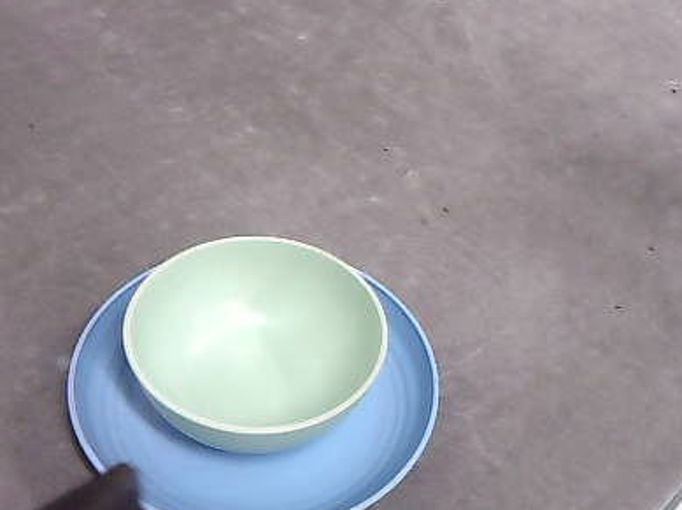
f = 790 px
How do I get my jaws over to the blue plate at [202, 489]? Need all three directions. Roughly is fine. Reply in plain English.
11 cm left, 17 cm down and 25 cm forward to reach the blue plate at [202, 489].
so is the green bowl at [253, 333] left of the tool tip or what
Yes
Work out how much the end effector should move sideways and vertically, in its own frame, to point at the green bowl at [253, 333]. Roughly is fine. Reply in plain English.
In the end effector's frame, pointing the fingers straight at the green bowl at [253, 333] calls for a shift of 10 cm left and 12 cm down.
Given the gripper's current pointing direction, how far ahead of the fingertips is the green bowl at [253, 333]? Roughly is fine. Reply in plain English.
Roughly 34 cm.
